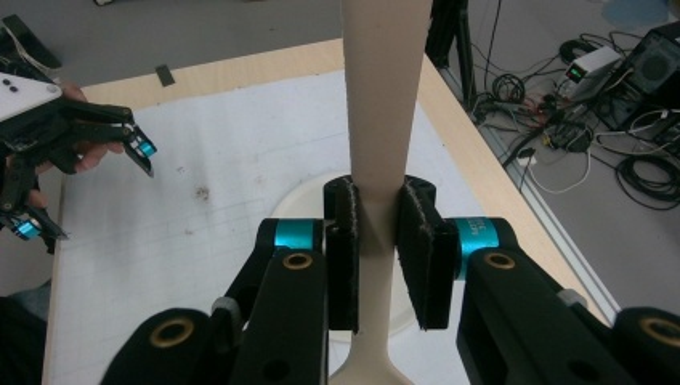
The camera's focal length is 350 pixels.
Q: Where along the depth axis is the spot at pixel x=627, y=84, counting from the camera, in m? No need to be exact.
A: ~1.3 m
Q: I'd like the distance from the camera to the spot at pixel x=92, y=55. Give it in m. No need to be exact.
A: ~1.5 m
Q: Which is farther from the spot the photo was taken from, the spot at pixel x=85, y=48 or the handle at pixel x=377, y=121?
A: the spot at pixel x=85, y=48
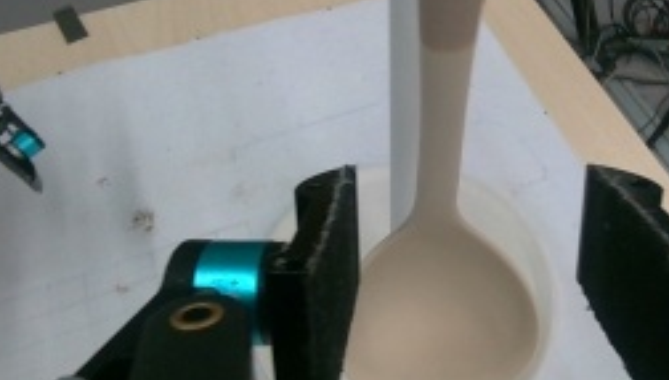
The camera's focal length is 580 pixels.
Q: Where along the depth axis is the spot at pixel x=142, y=187, counting from the camera, in m? No need to be exact.
A: ~0.5 m
Q: I'd like the distance from the camera to the spot at pixel x=22, y=370. Give it in m. No need to be exact.
A: ~0.4 m
Q: Which is farther from the spot the photo was taken from, the spot at pixel x=659, y=19 or the spot at pixel x=622, y=280?
A: the spot at pixel x=659, y=19
